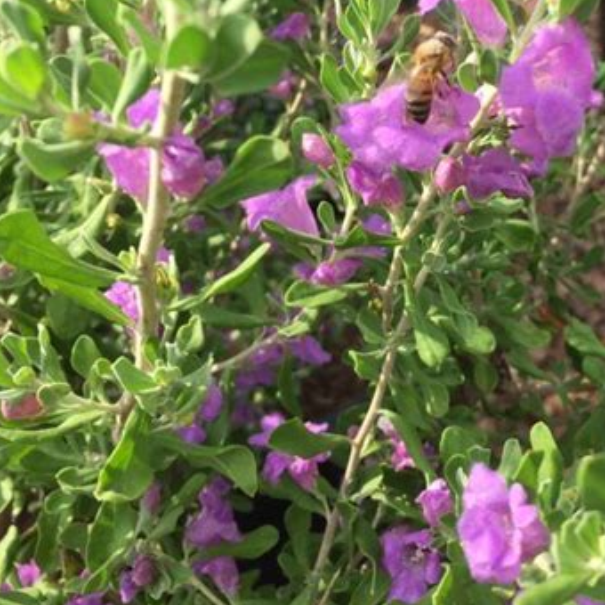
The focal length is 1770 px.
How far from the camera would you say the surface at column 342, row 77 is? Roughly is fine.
about 0.28 m
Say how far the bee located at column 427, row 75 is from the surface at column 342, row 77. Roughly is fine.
about 0.02 m
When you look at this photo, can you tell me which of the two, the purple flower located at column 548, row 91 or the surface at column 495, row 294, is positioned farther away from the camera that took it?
the surface at column 495, row 294
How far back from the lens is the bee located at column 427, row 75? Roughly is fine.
about 0.26 m
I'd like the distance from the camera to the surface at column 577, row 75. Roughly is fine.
about 0.25 m
